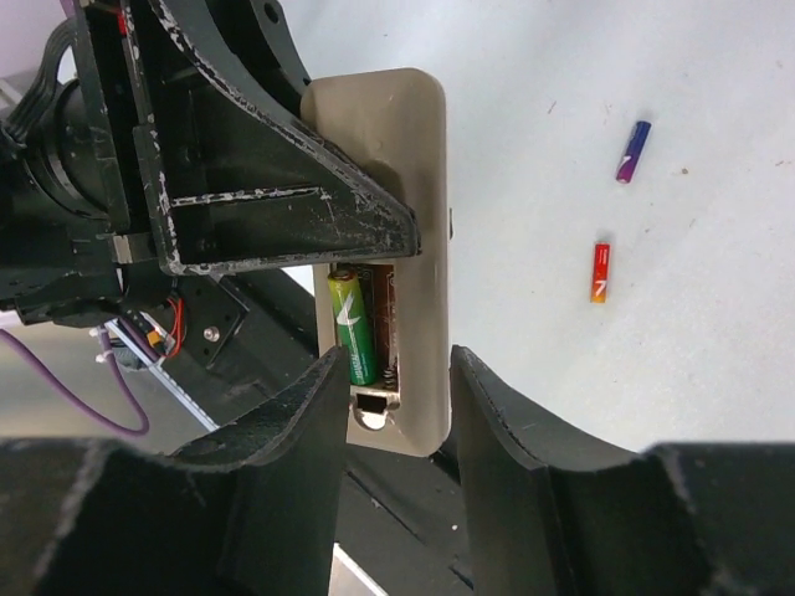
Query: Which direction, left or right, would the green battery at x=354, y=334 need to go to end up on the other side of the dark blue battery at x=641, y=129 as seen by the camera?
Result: right
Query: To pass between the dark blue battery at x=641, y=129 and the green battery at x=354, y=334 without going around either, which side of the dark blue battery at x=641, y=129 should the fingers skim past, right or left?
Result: left
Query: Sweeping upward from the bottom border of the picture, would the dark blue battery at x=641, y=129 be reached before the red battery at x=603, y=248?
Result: no
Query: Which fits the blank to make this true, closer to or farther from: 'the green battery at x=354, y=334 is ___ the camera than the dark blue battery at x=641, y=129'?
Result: closer to
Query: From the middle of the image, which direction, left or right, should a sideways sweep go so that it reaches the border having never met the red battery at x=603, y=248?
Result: left
